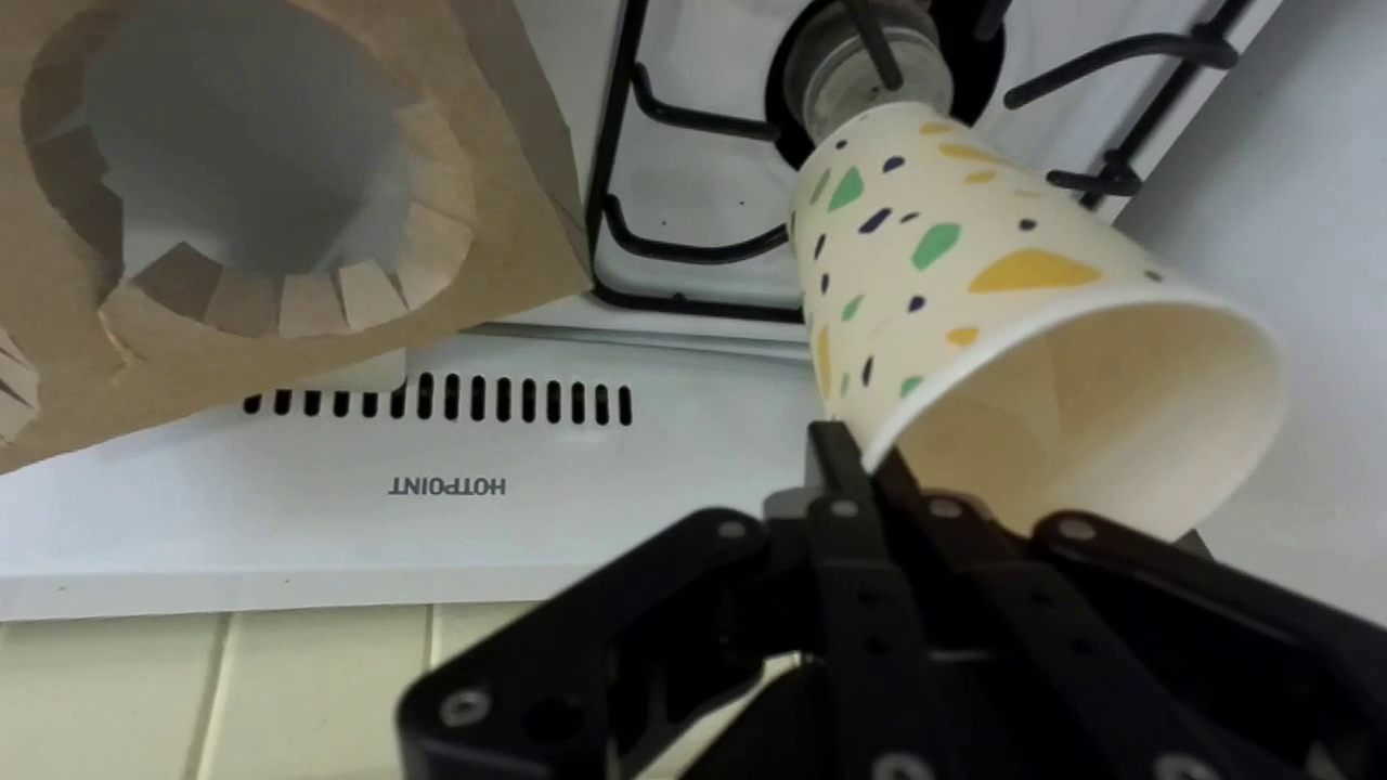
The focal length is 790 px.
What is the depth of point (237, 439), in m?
0.306
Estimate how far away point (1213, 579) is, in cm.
10.8
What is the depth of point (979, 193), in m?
0.177
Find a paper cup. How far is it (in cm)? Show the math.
Location: (1066, 382)
Edge pixels: (791, 213), (1222, 501)
Span in the image = sqrt((1222 - 791)^2 + (501 - 213)^2) = 518 px
Actual span: about 13.0 cm
Depth = focal length * actual span / span in the image = 790 * 13.0 / 518 = 19.8 cm
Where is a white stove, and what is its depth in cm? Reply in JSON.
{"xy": [223, 512], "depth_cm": 29.8}
